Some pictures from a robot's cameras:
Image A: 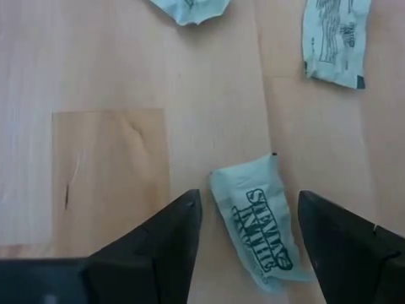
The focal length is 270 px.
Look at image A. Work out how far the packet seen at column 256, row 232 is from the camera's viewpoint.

0.099 m, roughly.

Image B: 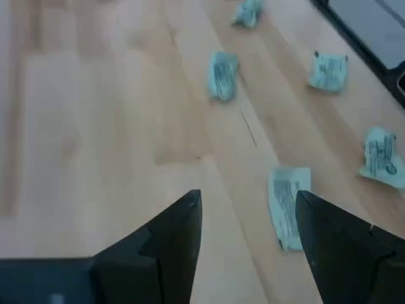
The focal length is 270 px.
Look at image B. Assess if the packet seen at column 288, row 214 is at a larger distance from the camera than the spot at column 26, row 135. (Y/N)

N

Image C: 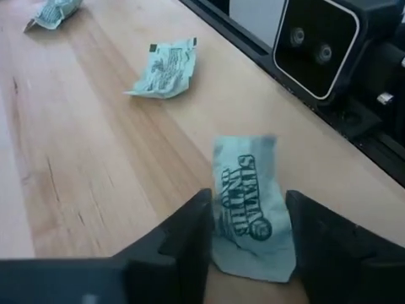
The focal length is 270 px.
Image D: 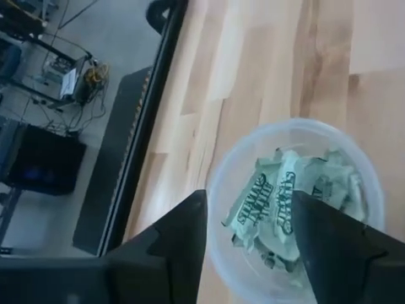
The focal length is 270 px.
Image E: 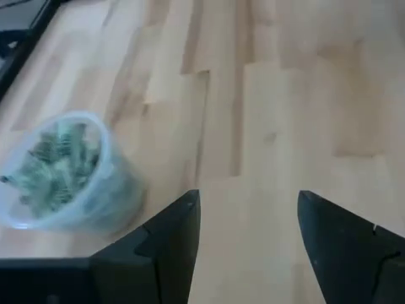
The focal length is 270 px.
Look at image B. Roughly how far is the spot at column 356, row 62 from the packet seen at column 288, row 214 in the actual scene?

Estimated: 0.193 m.

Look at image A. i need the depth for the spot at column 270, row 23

About 0.124 m from the camera.

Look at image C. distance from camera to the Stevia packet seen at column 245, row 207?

It's 0.095 m away.

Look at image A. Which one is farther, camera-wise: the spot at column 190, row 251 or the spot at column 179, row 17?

The spot at column 179, row 17 is farther.

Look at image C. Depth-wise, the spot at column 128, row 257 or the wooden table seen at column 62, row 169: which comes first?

Closer: the spot at column 128, row 257

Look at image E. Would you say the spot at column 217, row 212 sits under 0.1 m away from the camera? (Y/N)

N

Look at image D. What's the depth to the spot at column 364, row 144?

Roughly 0.205 m from the viewpoint.

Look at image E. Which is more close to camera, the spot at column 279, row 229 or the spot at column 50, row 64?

The spot at column 279, row 229 is the nearer one.

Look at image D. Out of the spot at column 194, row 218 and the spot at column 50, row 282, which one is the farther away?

The spot at column 194, row 218, it's more distant.

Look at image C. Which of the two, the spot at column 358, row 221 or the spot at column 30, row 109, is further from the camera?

The spot at column 30, row 109 is further.

